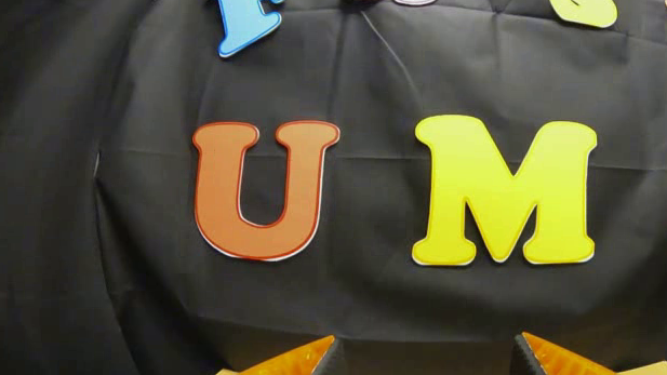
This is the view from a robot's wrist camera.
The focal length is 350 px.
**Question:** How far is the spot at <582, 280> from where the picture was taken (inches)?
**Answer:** 19 in.

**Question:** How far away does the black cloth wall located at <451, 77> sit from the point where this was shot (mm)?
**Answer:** 546 mm.

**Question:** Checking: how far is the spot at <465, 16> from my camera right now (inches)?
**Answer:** 22 in.

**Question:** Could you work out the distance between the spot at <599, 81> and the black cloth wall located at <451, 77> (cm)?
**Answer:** 30 cm.

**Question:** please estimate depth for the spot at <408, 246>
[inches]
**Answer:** 22 in.

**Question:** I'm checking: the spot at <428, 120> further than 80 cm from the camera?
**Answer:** No.

